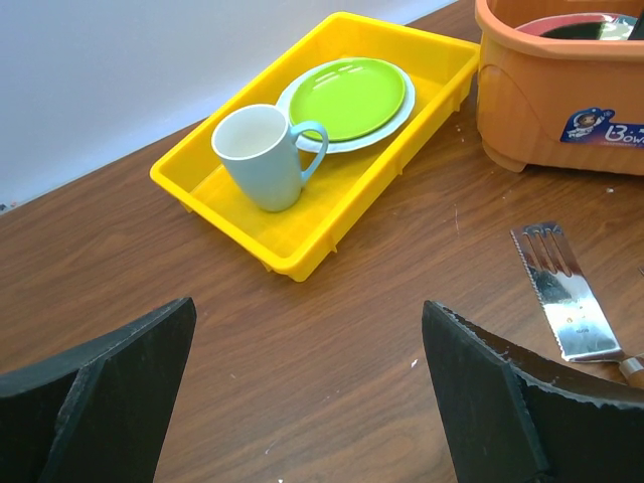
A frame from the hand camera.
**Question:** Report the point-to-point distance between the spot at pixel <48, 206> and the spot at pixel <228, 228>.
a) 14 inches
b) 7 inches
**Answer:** a

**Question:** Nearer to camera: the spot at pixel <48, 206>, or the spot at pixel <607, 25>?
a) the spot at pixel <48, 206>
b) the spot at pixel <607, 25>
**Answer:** b

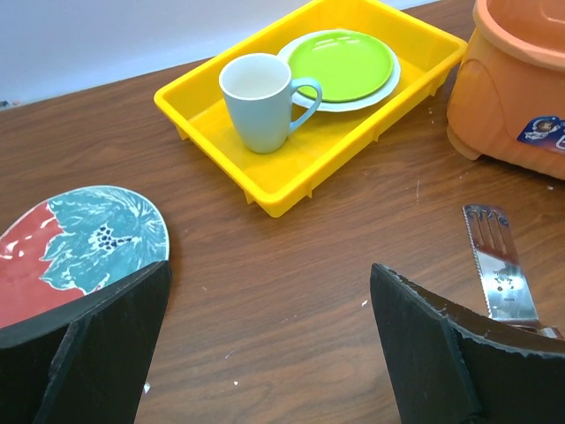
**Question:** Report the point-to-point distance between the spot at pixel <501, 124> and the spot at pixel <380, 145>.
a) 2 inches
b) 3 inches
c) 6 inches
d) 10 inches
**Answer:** c

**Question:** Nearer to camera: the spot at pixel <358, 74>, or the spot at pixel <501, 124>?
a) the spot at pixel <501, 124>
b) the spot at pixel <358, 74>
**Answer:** a

